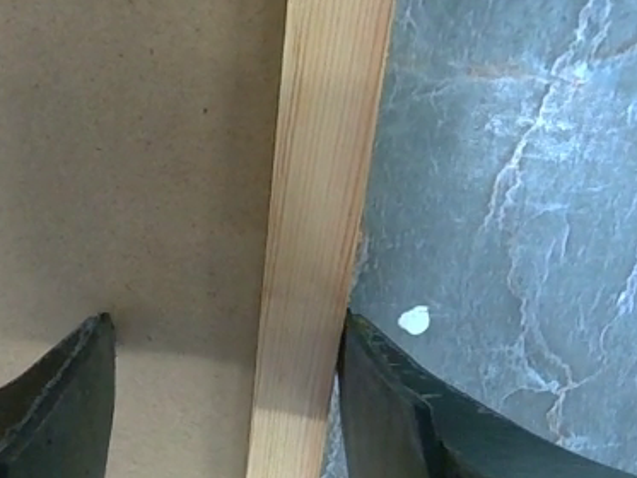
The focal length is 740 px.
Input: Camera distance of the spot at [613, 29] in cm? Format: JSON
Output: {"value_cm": 12.5}
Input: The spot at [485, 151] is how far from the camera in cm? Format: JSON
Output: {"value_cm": 13.7}
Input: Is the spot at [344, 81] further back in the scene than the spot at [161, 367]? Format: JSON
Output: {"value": false}
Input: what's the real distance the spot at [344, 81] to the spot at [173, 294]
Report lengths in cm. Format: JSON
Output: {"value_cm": 5.9}
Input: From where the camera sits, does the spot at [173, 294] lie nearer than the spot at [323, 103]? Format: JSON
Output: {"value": false}
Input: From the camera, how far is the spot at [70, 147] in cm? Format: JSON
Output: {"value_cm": 13.5}
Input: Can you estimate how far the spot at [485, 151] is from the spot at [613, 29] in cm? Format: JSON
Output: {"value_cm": 2.8}
